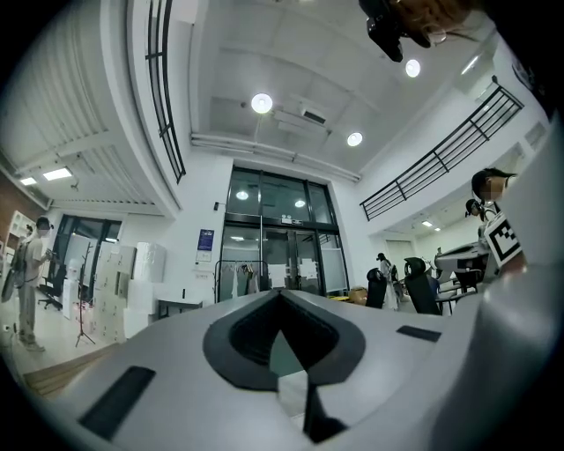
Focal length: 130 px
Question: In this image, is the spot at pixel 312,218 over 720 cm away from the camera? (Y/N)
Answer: N

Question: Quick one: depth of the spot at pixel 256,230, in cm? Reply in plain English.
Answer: The distance between the lens and the spot at pixel 256,230 is 319 cm.

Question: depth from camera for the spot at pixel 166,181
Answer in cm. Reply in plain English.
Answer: From where the picture was taken, the spot at pixel 166,181 is about 174 cm away.

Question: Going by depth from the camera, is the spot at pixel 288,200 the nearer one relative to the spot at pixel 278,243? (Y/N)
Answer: N

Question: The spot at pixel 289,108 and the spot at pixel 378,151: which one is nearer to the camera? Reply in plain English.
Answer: Between the spot at pixel 378,151 and the spot at pixel 289,108, the nearer to the camera turns out to be the spot at pixel 289,108.

